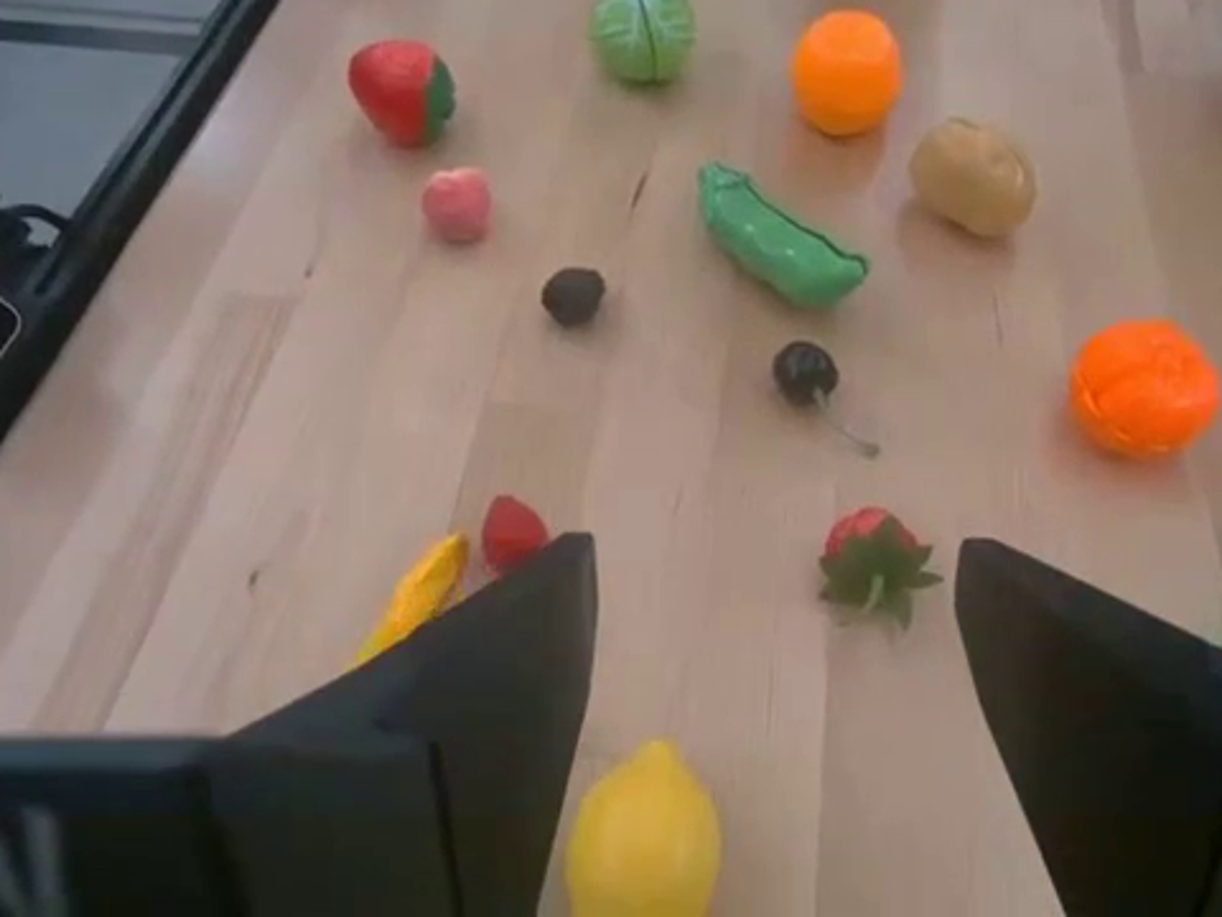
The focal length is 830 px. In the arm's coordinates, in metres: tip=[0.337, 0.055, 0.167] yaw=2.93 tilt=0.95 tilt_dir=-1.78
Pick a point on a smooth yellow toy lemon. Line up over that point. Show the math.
Smooth yellow toy lemon: at (645, 839)
Going straight down, the gripper lands at: (736, 826)
Gap right in the picture ~ -0.026 m
Gap up in the picture ~ -0.010 m
Picture right, in the arm's axes = (cos(yaw), sin(yaw)) = (cos(2.93), sin(2.93)) = (-0.978, 0.210)
Picture up, in the arm's axes = (-sin(yaw), cos(yaw)) = (-0.210, -0.978)
Move = gap right * picture right + gap up * picture up = -0.026 * (-0.978, 0.210) + (-0.010) * (-0.210, -0.978) = (0.028, 0.004) m
New position = tip + move = (0.337, 0.055) + (0.028, 0.004) = (0.365, 0.059) m
Length of the move = sqrt(0.028**2 + 0.004**2) = 0.028 m
Lined up to begin with (within 0.02 m)? 0.028 >= 0.02, so no
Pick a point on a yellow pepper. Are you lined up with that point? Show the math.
Yellow pepper: at (426, 587)
Going straight down, the gripper lands at: (736, 826)
Gap right in the picture ~ -0.103 m
Gap up in the picture ~ 0.072 m
Picture right, in the arm's axes = (cos(yaw), sin(yaw)) = (cos(2.93), sin(2.93)) = (-0.978, 0.210)
Picture up, in the arm's axes = (-sin(yaw), cos(yaw)) = (-0.210, -0.978)
Move = gap right * picture right + gap up * picture up = -0.103 * (-0.978, 0.210) + 0.072 * (-0.210, -0.978) = (0.086, -0.092) m
New position = tip + move = (0.337, 0.055) + (0.086, -0.092) = (0.423, -0.037) m
Length of the move = sqrt(0.086**2 + (-0.092)**2) = 0.126 m
Lined up (within 0.02 m)? 0.126 >= 0.02, so no
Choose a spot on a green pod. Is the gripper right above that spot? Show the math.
Green pod: at (782, 250)
Going straight down, the gripper lands at: (736, 826)
Gap right in the picture ~ 0.023 m
Gap up in the picture ~ 0.212 m
Picture right, in the arm's axes = (cos(yaw), sin(yaw)) = (cos(2.93), sin(2.93)) = (-0.978, 0.210)
Picture up, in the arm's axes = (-sin(yaw), cos(yaw)) = (-0.210, -0.978)
Move = gap right * picture right + gap up * picture up = 0.023 * (-0.978, 0.210) + 0.212 * (-0.210, -0.978) = (-0.067, -0.203) m
New position = tip + move = (0.337, 0.055) + (-0.067, -0.203) = (0.270, -0.148) m
Length of the move = sqrt((-0.067)**2 + (-0.203)**2) = 0.214 m
Lined up (within 0.02 m)? 0.214 >= 0.02, so no
